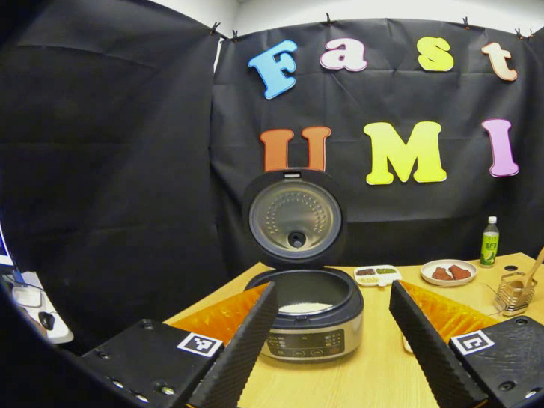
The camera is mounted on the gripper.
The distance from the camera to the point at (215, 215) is 42.8 in.
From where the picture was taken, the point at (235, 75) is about 41.2 in away.
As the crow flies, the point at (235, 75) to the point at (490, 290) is 56.9 in.
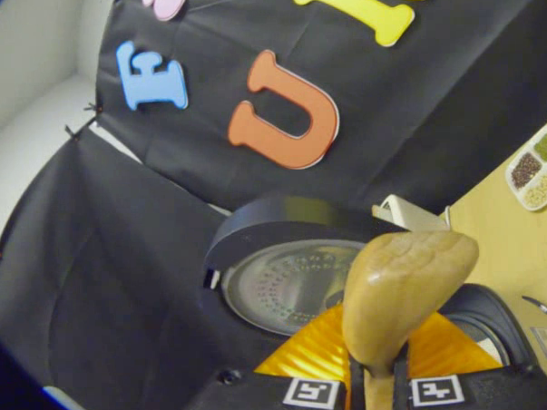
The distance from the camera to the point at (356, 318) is 3.3 in.
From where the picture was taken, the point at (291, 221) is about 7.7 in away.
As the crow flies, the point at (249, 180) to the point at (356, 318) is 33.5 in.
